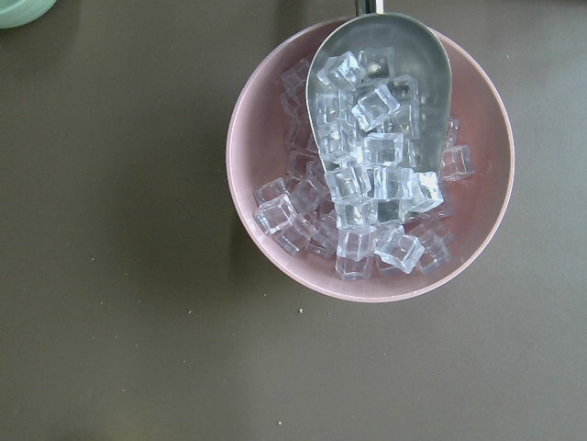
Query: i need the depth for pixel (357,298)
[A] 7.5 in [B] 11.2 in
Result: B
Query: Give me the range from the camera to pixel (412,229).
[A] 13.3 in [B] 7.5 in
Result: A
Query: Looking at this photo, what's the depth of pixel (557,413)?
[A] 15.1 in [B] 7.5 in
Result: A
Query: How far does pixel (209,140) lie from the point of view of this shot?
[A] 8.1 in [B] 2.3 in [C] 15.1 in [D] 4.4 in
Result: C
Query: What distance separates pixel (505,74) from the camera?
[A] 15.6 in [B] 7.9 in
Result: A
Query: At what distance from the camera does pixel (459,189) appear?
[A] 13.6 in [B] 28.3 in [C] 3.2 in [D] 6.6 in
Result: A
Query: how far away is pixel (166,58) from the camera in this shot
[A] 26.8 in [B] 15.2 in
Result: B
